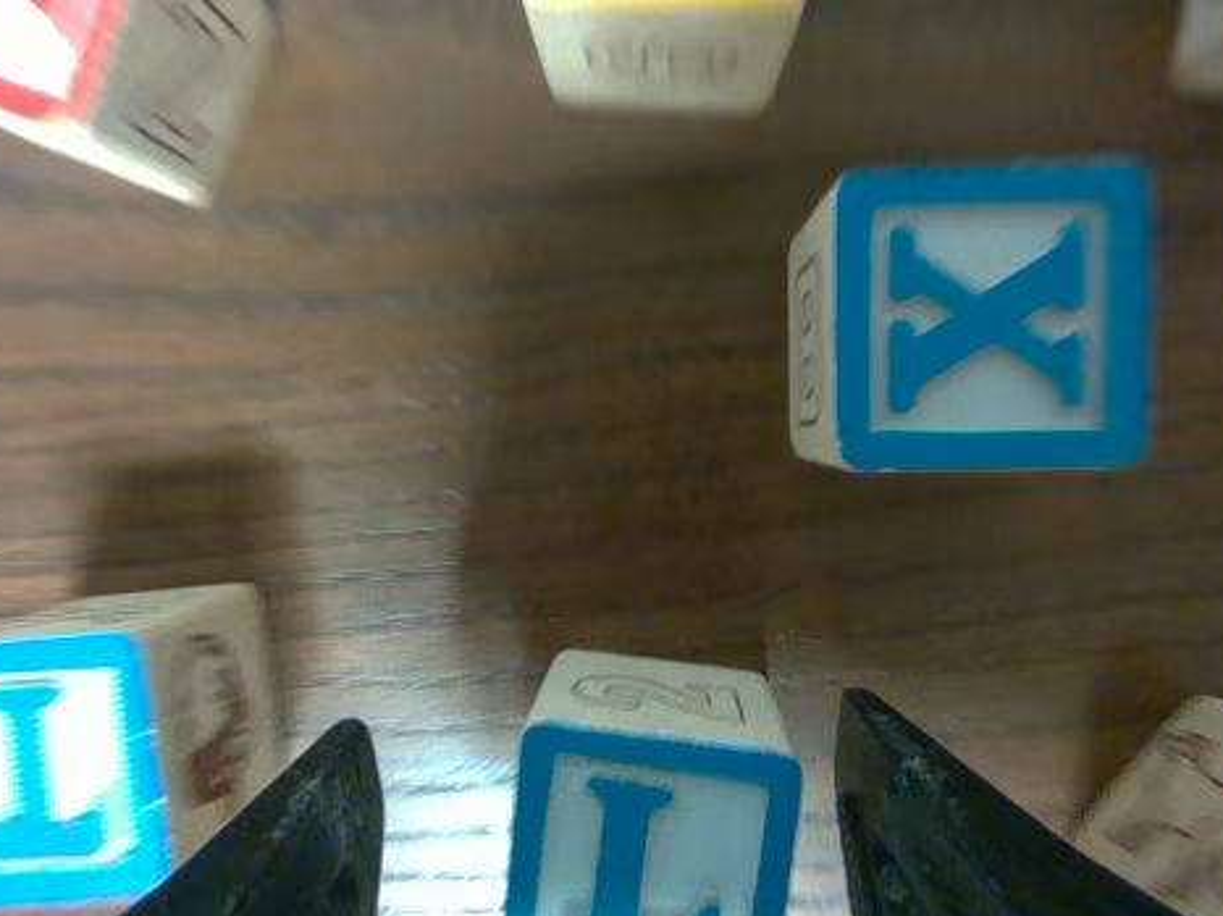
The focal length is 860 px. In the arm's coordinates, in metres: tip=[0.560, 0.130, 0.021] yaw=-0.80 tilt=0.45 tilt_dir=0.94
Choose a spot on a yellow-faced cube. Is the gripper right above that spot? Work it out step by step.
Yellow-faced cube: pixel (639, 53)
Spot straight below the gripper: (580, 781)
Gap right in the picture: about 0.007 m
Gap up in the picture: about 0.083 m
Picture right, in the arm's axes = (cos(yaw), sin(yaw)) = (cos(-0.80), sin(-0.80)) = (0.697, -0.717)
Picture up, in the arm's axes = (-sin(yaw), cos(yaw)) = (0.717, 0.697)
Move = gap right * picture right + gap up * picture up = 0.007 * (0.697, -0.717) + 0.083 * (0.717, 0.697) = (0.064, 0.053) m
New position = tip + move = (0.560, 0.130) + (0.064, 0.053) = (0.624, 0.183) m
Length of the move = sqrt(0.064^2 + 0.053^2) = 0.083 m
Lined up (within 0.02 m)? 0.083 >= 0.02, so no
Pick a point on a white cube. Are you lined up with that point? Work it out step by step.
White cube: pixel (657, 796)
Spot straight below the gripper: (580, 781)
Gap right in the picture: about 0.009 m
Gap up in the picture: about 0.001 m
Picture right, in the arm's axes = (cos(yaw), sin(yaw)) = (cos(-0.80), sin(-0.80)) = (0.697, -0.717)
Picture up, in the arm's axes = (-sin(yaw), cos(yaw)) = (0.717, 0.697)
Move = gap right * picture right + gap up * picture up = 0.009 * (0.697, -0.717) + 0.001 * (0.717, 0.697) = (0.007, -0.006) m
New position = tip + move = (0.560, 0.130) + (0.007, -0.006) = (0.567, 0.124) m
Length of the move = sqrt(0.007^2 + (-0.006)^2) = 0.009 m
Lined up (within 0.02 m)? 0.009 < 0.02, so yes
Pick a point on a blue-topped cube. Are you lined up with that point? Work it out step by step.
Blue-topped cube: pixel (972, 337)
Spot straight below the gripper: (580, 781)
Gap right in the picture: about 0.040 m
Gap up in the picture: about 0.047 m
Picture right, in the arm's axes = (cos(yaw), sin(yaw)) = (cos(-0.80), sin(-0.80)) = (0.697, -0.717)
Picture up, in the arm's axes = (-sin(yaw), cos(yaw)) = (0.717, 0.697)
Move = gap right * picture right + gap up * picture up = 0.040 * (0.697, -0.717) + 0.047 * (0.717, 0.697) = (0.062, 0.004) m
New position = tip + move = (0.560, 0.130) + (0.062, 0.004) = (0.622, 0.134) m
Length of the move = sqrt(0.062^2 + 0.004^2) = 0.062 m
Lined up (within 0.02 m)? 0.062 >= 0.02, so no
